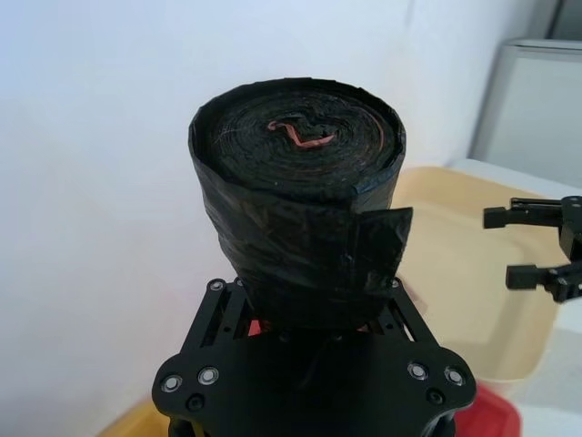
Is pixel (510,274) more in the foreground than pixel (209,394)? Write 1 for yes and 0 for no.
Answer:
0
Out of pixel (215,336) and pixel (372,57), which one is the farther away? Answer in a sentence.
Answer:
Pixel (372,57) lies farther out.
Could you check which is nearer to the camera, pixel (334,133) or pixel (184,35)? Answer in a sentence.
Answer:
Pixel (334,133) is nearer the lens.
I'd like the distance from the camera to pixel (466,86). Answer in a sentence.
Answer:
The camera is 0.692 m from pixel (466,86).
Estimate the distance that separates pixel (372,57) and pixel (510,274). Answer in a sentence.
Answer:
I'd say 0.300 m.
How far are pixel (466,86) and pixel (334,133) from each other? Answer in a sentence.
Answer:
My estimate is 0.729 m.
